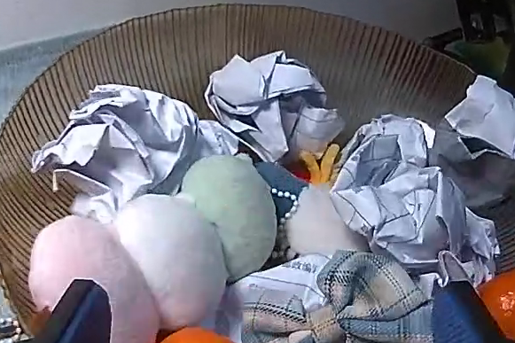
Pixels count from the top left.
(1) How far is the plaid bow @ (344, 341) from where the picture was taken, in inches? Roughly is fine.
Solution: It's 7 in away.
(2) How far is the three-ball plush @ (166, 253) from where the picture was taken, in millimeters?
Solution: Its depth is about 173 mm.
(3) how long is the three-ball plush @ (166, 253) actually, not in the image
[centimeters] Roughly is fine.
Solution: It comes to about 5 cm.
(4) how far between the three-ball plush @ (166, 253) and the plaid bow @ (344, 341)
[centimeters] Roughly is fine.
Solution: Around 7 cm, point to point.
